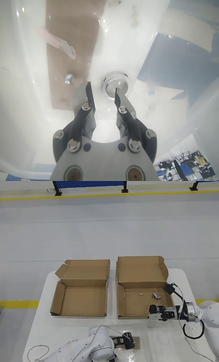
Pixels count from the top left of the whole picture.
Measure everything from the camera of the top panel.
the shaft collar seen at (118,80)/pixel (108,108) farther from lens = Pixel (108,108)
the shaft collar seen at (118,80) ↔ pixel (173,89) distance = 126 mm
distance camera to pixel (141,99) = 175 mm
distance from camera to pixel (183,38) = 112 mm
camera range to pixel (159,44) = 114 mm
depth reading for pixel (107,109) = 181 mm
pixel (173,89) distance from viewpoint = 167 mm
